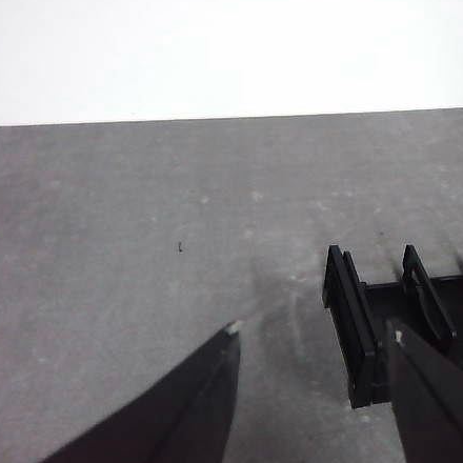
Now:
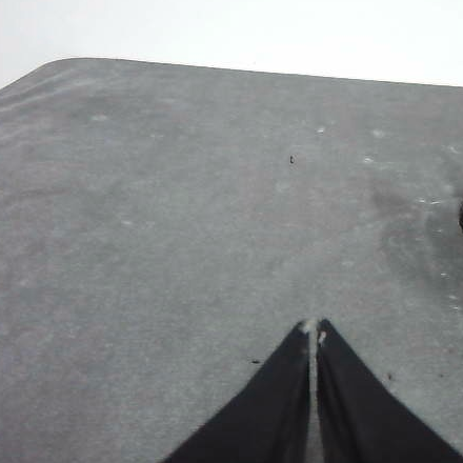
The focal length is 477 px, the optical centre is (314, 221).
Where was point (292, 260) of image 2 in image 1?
hidden
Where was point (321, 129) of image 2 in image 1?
[205, 199]
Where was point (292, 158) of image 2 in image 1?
[180, 245]
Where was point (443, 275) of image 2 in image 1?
[307, 360]
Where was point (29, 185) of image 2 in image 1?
out of view
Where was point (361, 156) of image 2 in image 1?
[242, 229]
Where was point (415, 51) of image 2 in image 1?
[284, 88]
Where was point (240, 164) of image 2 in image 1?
[134, 263]
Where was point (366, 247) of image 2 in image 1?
[248, 343]
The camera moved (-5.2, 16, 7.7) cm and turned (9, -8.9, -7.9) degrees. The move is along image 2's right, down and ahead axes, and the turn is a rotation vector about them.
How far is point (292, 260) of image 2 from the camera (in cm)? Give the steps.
Same point in image 1: hidden, so can't triangulate
Depth ~ 33.7 cm
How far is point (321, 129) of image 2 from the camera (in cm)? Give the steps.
Same point in image 1: (205, 199)
Lens distortion: small
Without the rotation = (205, 199) rotated by (-9, 8.9, 7.9) degrees = (279, 264)
Shift in y = 264 - 129 = 135 px
Pixels from centre = 264 - 221 = 43 px
Depth = (focal length * move down - pixels from centre * move ahead) / shift = (477 * 16 - 43 * 7.7) / 135 = (7632 - 331.1) / 135 = 7300.9 / 135 = 54.1 cm
